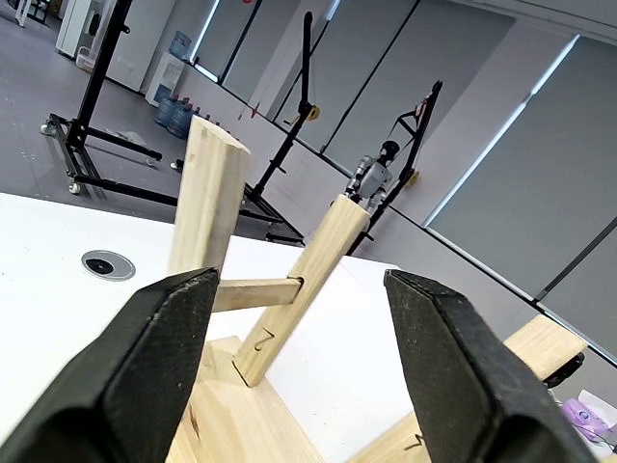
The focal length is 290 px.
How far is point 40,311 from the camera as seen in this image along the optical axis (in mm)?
270

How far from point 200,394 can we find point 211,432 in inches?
1.39

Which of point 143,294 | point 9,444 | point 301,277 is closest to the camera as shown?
point 9,444

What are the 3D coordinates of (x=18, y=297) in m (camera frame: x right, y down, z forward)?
(-0.267, 0.042, 0.268)

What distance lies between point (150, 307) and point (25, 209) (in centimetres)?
43.4

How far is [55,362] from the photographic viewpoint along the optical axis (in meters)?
0.242

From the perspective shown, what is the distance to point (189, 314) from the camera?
0.259ft

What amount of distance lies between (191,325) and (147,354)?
0.068ft

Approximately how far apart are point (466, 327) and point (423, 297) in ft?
0.042

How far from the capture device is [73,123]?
1.939 metres

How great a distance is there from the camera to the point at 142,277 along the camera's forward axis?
1.256ft

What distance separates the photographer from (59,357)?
0.247m

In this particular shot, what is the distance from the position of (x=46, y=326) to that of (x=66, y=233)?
155mm

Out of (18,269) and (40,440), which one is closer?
(40,440)

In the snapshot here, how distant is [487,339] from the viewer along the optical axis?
63 millimetres

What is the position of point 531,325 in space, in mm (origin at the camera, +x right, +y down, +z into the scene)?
(172, 56, 227)

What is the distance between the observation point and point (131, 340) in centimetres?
5.8

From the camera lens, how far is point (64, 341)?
26.0cm

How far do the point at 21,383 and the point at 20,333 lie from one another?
0.050 metres

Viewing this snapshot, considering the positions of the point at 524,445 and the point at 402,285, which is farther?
the point at 402,285

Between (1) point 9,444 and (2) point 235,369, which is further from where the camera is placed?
(2) point 235,369

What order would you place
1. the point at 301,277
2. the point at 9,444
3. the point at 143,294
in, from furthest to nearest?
the point at 301,277
the point at 143,294
the point at 9,444

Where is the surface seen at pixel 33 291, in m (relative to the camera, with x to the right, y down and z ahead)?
(-0.265, 0.038, 0.281)
